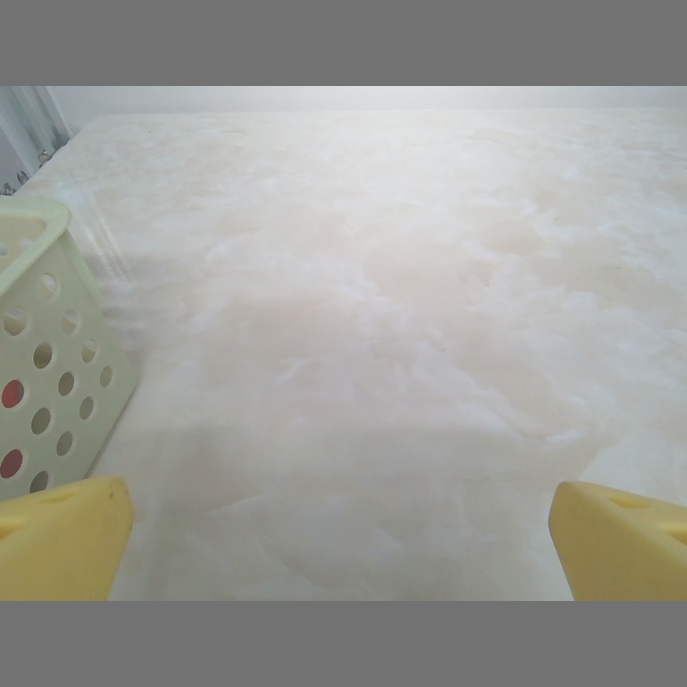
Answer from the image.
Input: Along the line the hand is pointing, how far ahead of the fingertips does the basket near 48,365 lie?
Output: 5.2 cm
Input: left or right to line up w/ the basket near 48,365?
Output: left
